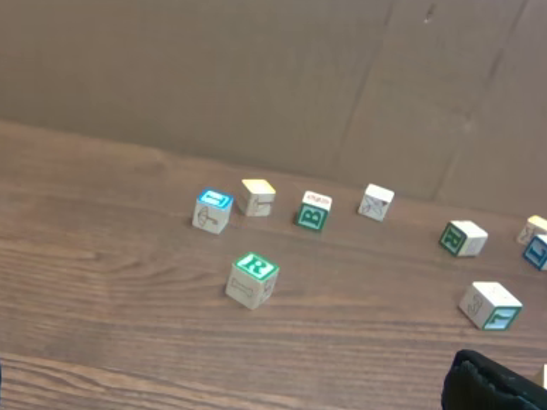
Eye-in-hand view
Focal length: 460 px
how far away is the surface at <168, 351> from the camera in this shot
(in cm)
About 31.1 centimeters.
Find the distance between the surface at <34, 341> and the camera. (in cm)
About 28.4 centimeters.
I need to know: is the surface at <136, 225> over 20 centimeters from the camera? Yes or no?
Yes.
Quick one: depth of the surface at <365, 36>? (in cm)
About 55.9 centimeters.
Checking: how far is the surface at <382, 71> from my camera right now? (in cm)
About 58.1 centimeters.
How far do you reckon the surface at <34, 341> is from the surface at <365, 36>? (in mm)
About 477 millimeters.
